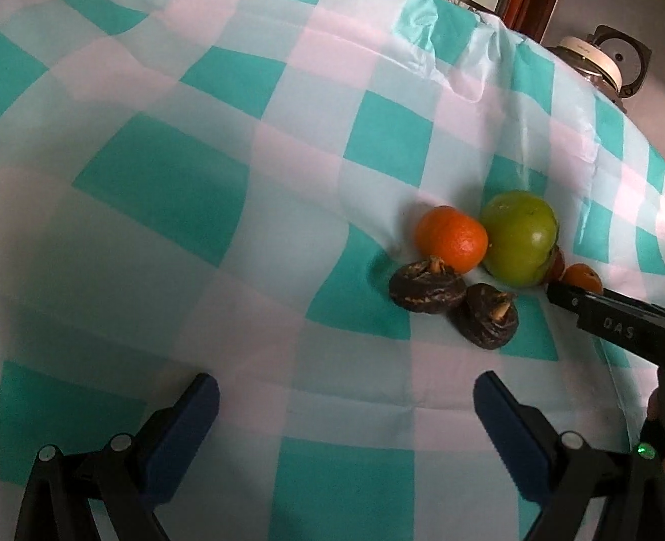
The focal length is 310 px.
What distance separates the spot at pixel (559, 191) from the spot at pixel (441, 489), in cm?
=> About 24.5 centimetres apart.
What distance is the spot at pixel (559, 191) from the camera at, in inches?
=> Approximately 8.2 inches.
